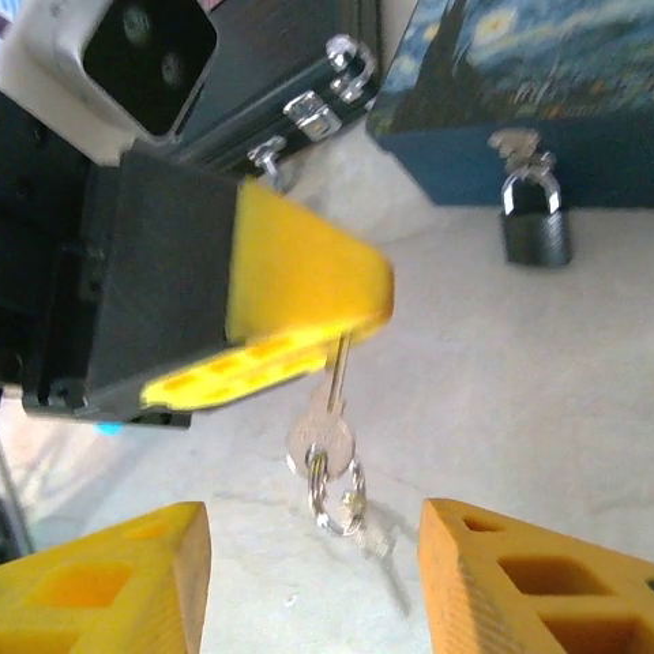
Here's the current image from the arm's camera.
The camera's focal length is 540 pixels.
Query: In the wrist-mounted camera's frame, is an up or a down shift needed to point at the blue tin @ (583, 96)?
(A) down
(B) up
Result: B
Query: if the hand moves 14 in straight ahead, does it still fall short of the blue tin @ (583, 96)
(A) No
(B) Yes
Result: A
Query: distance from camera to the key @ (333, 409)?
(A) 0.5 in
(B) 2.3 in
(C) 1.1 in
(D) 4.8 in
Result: D
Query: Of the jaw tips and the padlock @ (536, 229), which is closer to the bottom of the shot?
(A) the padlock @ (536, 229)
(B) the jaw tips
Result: B
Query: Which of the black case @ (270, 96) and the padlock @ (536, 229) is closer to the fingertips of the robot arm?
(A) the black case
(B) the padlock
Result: B
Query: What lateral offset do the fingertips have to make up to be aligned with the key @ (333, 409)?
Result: right by 0.2 in
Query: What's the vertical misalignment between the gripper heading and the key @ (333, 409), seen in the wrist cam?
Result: up by 0.1 in
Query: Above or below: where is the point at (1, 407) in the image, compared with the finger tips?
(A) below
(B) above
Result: B
